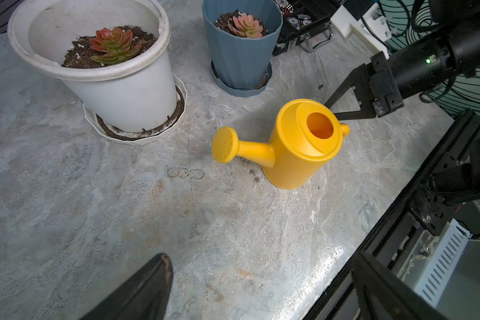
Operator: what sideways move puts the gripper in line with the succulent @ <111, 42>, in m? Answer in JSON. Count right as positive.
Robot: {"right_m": -0.207}
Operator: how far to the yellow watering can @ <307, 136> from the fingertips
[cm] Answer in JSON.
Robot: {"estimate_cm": 17.4}
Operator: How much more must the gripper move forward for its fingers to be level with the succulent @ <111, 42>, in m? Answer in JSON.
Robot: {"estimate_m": 0.234}
